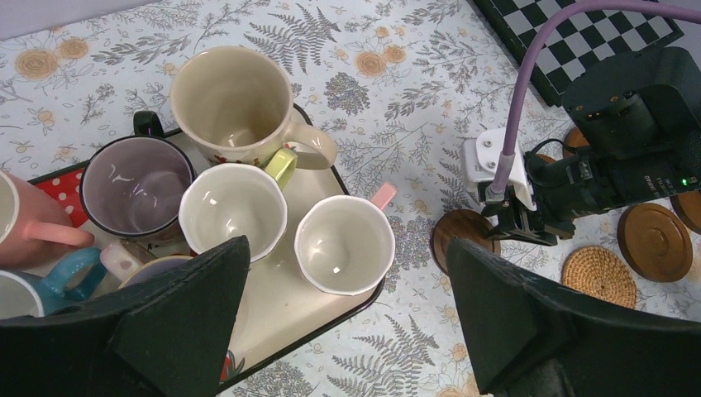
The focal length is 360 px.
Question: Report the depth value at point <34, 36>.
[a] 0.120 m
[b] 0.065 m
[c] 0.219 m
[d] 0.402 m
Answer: d

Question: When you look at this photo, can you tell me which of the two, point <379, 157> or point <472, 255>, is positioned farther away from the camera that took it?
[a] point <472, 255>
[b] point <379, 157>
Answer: b

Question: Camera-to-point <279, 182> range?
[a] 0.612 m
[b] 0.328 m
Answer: b

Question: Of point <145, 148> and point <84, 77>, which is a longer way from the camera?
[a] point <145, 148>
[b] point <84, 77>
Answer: b

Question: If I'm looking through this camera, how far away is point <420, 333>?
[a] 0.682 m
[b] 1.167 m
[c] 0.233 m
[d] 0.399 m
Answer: d

